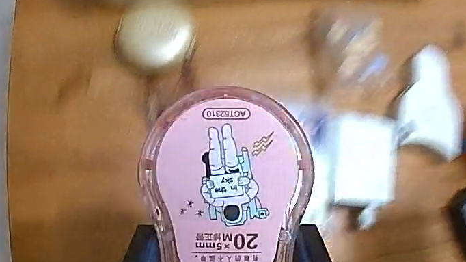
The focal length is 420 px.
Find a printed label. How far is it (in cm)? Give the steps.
Pixel: (228, 161)
Opposite edges: (161, 196), (296, 185)
Apparent span = √((296 − 161)² + (196 − 185)²) = 135 px
Physical span ≈ 3.3 cm
Depth = focal length × physical span / apparent span = 420 × 3.3 / 135 = 10.3 cm
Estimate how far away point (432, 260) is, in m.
0.257
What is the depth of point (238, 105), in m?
0.104
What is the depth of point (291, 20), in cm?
28.5
